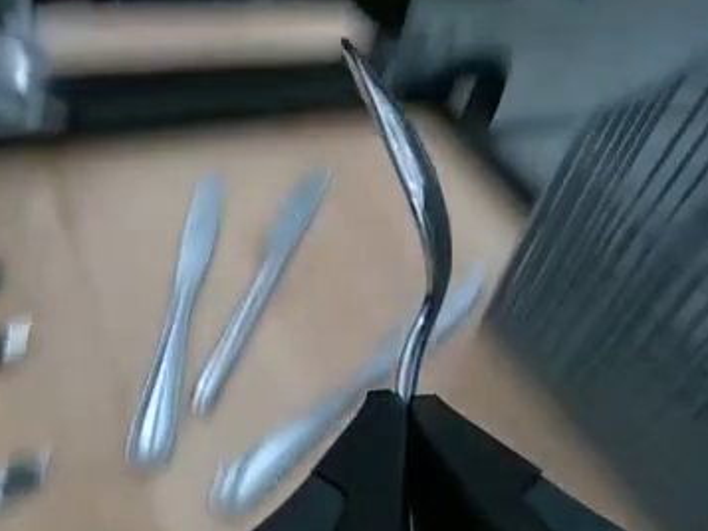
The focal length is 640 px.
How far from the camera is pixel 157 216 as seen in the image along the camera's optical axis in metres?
0.399

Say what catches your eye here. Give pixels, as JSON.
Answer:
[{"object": "spoon", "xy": [437, 226]}]

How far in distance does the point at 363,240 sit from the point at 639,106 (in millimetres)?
183

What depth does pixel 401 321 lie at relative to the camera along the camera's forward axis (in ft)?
1.227

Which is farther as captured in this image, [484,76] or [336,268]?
[484,76]

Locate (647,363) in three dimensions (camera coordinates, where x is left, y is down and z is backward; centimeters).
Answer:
(-12.6, 4.3, -27.5)

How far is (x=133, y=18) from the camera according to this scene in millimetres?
572

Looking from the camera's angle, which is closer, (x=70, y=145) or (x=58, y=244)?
(x=58, y=244)

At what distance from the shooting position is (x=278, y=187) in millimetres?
445

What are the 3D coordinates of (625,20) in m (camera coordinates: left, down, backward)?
(-1.401, -1.260, -3.393)

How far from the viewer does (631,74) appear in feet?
9.496

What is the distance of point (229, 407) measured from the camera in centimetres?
30.9

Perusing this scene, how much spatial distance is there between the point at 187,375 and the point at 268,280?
0.268ft

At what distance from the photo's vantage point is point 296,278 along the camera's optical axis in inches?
15.08

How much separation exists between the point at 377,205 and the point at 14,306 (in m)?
0.239

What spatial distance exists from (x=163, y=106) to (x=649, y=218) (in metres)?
0.341

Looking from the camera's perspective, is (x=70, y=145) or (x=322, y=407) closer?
(x=322, y=407)

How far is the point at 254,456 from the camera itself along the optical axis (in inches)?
11.36
